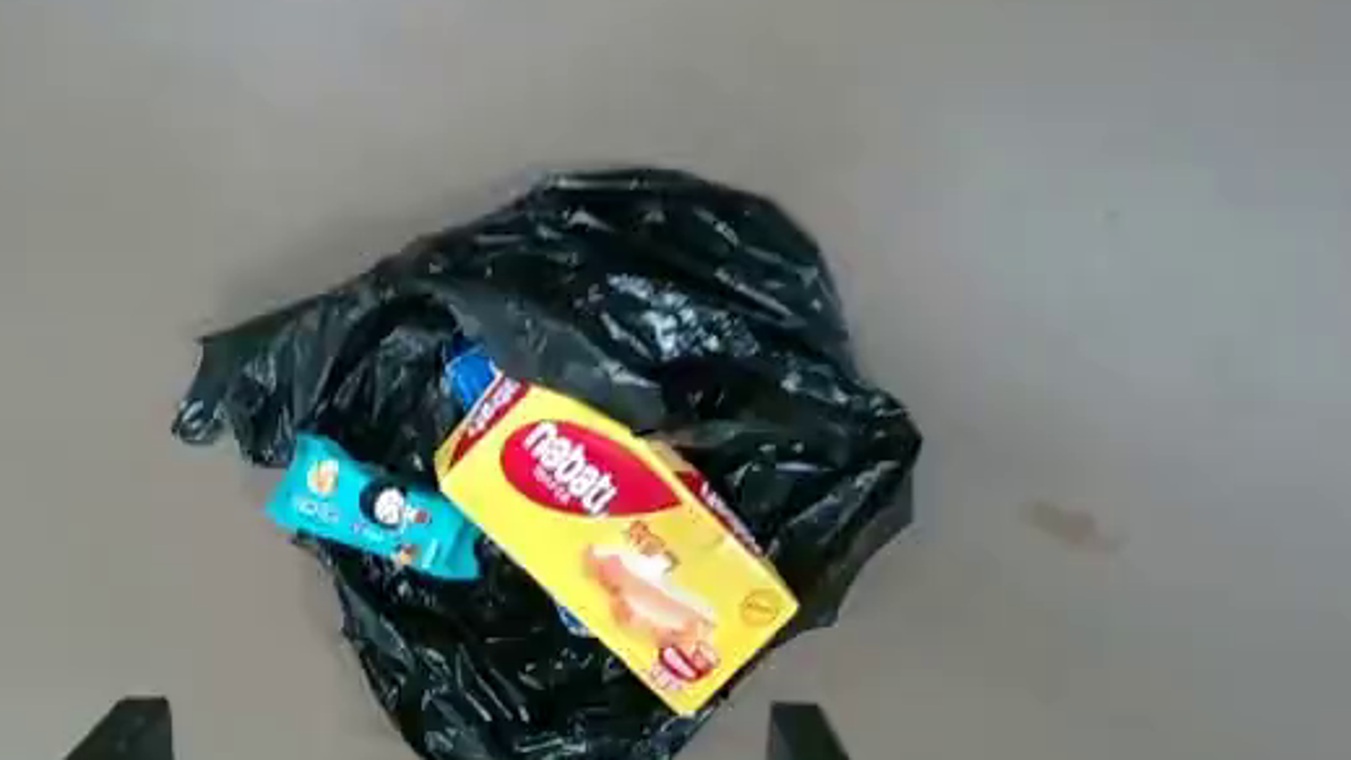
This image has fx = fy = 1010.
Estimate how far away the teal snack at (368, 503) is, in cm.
59.1
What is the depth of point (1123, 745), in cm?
67.9
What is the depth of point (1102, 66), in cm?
56.6
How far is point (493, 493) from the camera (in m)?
0.526
